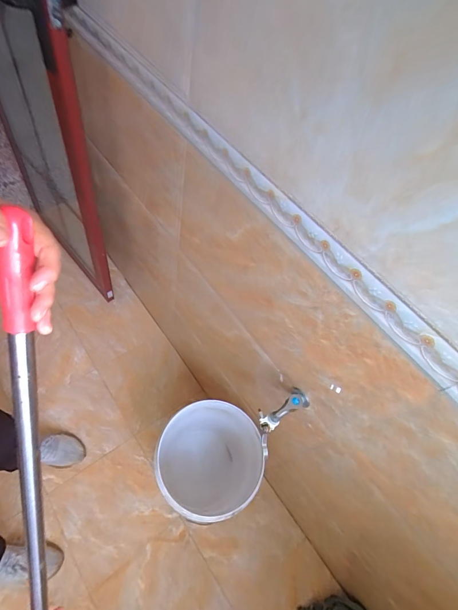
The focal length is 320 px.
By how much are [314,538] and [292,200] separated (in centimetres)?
104.8

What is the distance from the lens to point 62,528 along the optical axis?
950 mm

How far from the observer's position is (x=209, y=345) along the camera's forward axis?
99.3 centimetres

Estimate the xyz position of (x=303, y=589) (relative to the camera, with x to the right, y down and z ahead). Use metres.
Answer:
(0.227, 0.862, 0.974)

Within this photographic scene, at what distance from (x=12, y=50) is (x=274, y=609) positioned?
1.72m

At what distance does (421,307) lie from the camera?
14.84 inches

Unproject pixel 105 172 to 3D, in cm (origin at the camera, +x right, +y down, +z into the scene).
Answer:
(-39.7, -42.5, 102.9)

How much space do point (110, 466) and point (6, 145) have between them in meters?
1.87

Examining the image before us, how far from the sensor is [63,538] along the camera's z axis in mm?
939

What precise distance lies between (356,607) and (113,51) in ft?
5.07

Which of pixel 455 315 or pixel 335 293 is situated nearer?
pixel 455 315

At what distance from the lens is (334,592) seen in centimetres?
97.1

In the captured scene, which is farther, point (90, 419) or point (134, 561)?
point (90, 419)

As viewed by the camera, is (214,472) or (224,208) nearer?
(224,208)

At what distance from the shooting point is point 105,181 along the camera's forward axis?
106.0 cm

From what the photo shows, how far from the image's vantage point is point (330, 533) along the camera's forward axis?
0.90 metres

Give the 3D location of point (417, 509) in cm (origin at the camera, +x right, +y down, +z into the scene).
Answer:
(31.7, 34.4, 54.1)

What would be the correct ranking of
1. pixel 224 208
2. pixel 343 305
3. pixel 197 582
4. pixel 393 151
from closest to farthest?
pixel 393 151, pixel 343 305, pixel 224 208, pixel 197 582

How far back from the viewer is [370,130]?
33.9cm

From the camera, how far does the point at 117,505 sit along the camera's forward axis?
3.295ft

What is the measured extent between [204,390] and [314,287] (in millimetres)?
811

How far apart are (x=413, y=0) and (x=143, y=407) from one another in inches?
46.95

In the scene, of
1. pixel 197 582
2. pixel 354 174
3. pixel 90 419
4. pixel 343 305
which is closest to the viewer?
pixel 354 174
